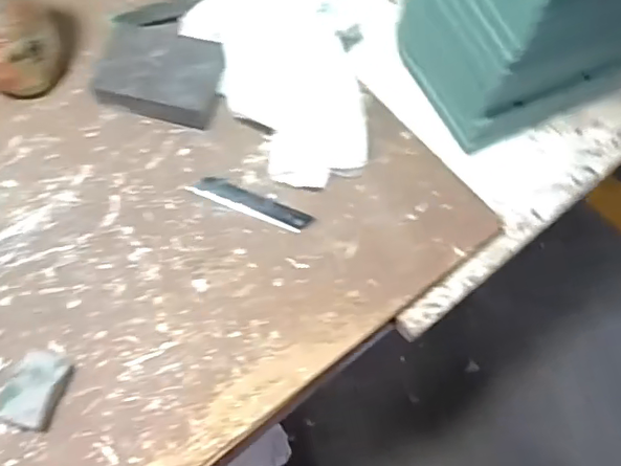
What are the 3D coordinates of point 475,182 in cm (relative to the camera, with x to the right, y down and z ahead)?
(14.2, -4.2, 55.2)

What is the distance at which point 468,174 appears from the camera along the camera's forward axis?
21.81 inches

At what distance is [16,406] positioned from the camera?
38.3 centimetres

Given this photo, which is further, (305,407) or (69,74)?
(305,407)

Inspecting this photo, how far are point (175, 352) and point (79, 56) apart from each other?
29.3 centimetres

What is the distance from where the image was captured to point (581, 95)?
22.30 inches

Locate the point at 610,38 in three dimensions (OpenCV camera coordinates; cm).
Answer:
(22.8, -14.8, 51.1)

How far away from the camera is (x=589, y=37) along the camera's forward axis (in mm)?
490

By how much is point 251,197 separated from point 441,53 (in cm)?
20.3

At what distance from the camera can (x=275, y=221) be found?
1.606 ft

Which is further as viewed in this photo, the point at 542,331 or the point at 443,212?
the point at 542,331

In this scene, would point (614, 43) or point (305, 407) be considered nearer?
point (614, 43)

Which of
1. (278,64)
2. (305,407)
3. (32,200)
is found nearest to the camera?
(32,200)

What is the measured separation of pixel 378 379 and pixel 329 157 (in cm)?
93.8

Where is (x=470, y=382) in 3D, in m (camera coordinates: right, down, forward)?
(0.353, 0.339, 1.367)

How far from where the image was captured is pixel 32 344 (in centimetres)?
42.5

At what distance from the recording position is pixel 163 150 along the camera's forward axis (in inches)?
19.84

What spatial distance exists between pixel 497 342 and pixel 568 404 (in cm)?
18.9

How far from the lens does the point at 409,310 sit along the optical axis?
0.485m

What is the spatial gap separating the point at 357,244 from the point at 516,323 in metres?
0.999

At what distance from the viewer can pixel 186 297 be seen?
0.454m

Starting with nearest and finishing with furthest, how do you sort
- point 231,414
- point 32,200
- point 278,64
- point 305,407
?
point 231,414 → point 32,200 → point 278,64 → point 305,407

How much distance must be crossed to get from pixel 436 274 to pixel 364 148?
121 millimetres
